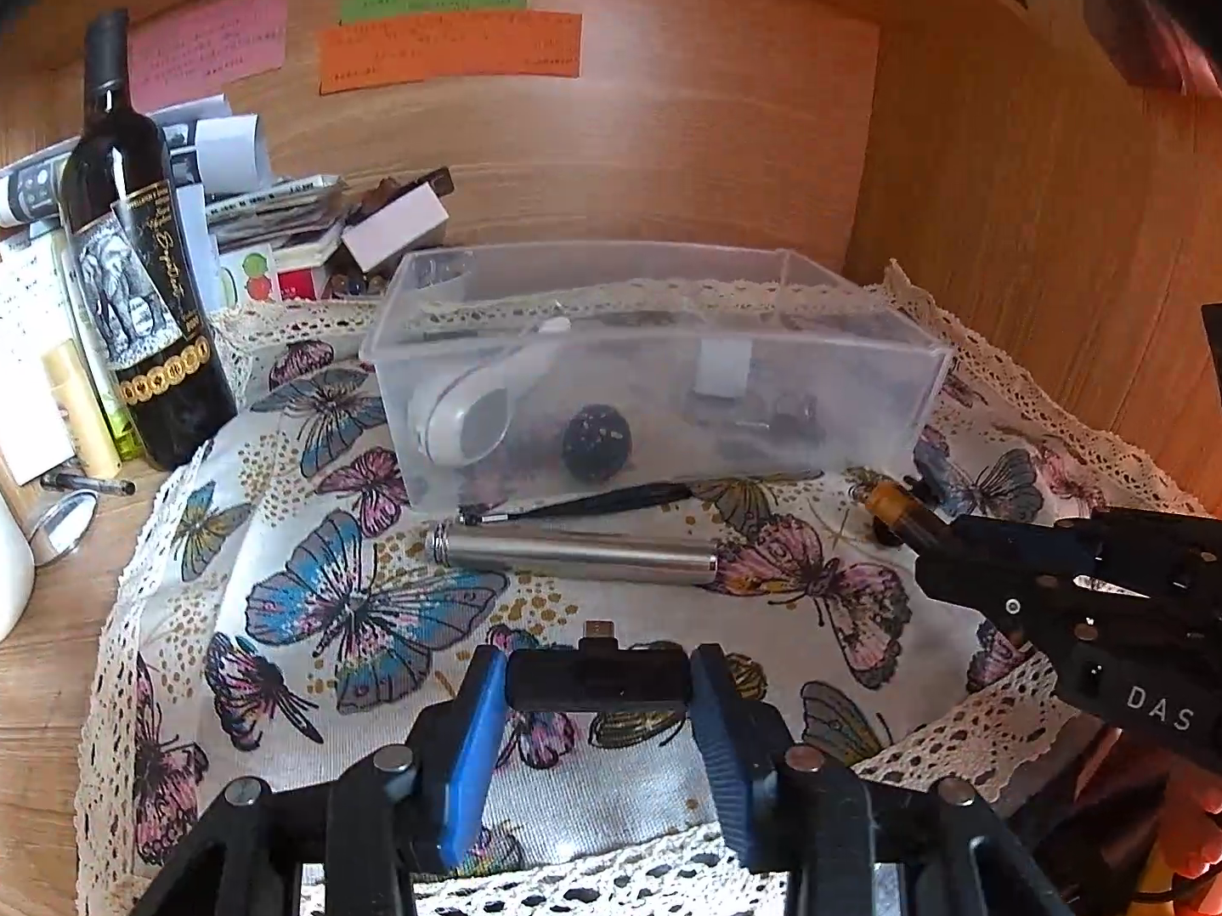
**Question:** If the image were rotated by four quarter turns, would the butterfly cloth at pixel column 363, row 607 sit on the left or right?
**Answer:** left

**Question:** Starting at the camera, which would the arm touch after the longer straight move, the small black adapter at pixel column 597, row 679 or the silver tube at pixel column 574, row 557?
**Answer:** the silver tube

